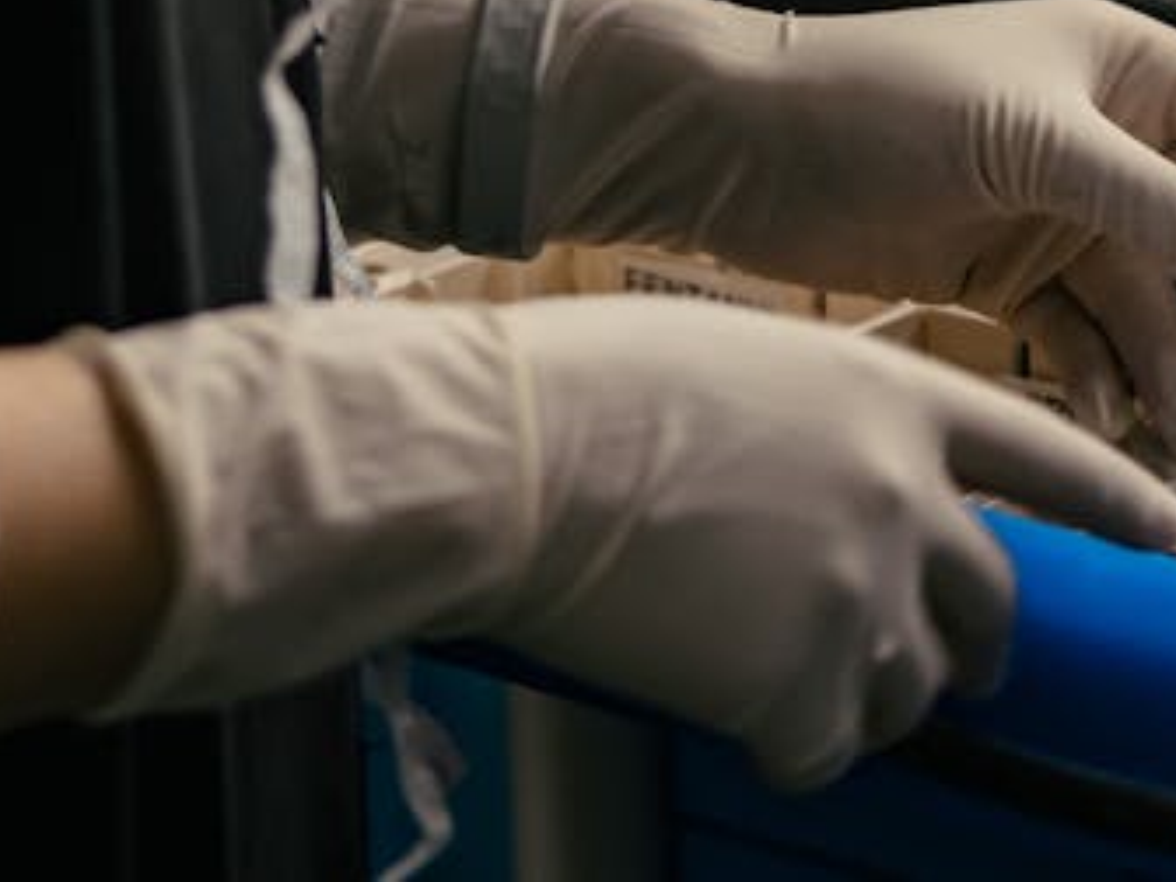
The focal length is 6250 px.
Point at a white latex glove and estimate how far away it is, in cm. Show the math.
Pixel: (600, 509)
Endpoints: (159, 467), (1167, 540)
Apparent size = √((1167 - 159)² + (540 - 467)²) = 1011 px
True size ≈ 19.5 cm
Depth = focal length · true size / apparent size = 6250 · 19.5 / 1011 = 120.5 cm
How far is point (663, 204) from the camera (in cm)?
142.8
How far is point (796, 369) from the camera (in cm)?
121.9
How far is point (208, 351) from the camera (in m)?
1.177
